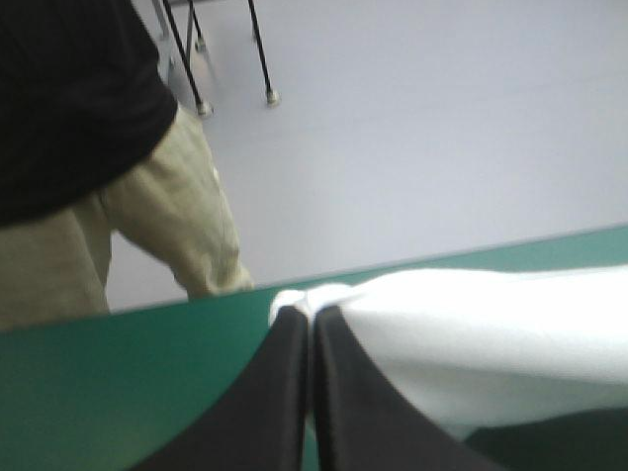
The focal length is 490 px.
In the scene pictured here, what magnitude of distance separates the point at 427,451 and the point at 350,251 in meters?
1.527

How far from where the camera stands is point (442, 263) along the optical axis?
51.8 centimetres

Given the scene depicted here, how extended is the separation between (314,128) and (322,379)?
84.46 inches

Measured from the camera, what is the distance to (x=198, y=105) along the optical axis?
95.91 inches

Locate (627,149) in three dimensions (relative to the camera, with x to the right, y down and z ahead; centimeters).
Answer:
(110.2, -30.3, 173.6)

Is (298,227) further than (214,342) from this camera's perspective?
Yes

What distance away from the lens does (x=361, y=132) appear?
209.6 cm

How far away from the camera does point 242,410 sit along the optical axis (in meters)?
0.075

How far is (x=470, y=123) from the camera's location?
2.007 meters

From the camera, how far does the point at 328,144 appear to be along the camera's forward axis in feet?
6.750

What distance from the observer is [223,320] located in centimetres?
49.6

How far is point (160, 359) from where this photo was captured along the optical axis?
0.470 meters

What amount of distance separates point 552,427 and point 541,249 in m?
0.196

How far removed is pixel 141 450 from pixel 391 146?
5.635 ft

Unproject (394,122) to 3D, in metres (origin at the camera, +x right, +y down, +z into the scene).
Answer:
(0.348, -0.493, 2.106)

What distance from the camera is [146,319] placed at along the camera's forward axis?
0.509 meters

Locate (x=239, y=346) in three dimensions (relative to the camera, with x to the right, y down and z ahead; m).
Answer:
(-0.070, 0.105, 0.470)

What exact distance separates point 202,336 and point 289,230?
48.46 inches

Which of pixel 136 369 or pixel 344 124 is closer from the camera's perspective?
pixel 136 369

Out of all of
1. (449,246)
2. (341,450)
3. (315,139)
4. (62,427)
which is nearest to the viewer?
(341,450)

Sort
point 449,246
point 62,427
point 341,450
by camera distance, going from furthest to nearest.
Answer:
point 449,246 > point 62,427 > point 341,450

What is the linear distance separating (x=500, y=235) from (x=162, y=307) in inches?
49.26
